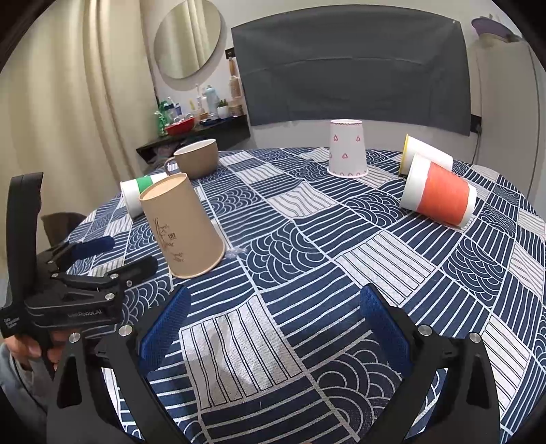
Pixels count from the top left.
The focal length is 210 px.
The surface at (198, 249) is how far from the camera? About 187 millimeters.
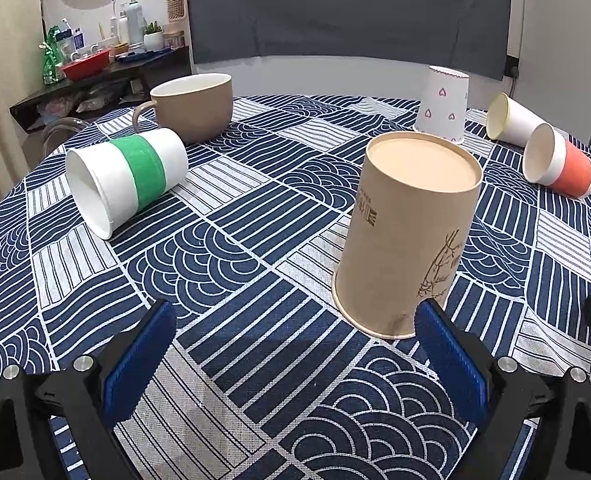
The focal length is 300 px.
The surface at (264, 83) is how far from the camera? About 912 millimeters.
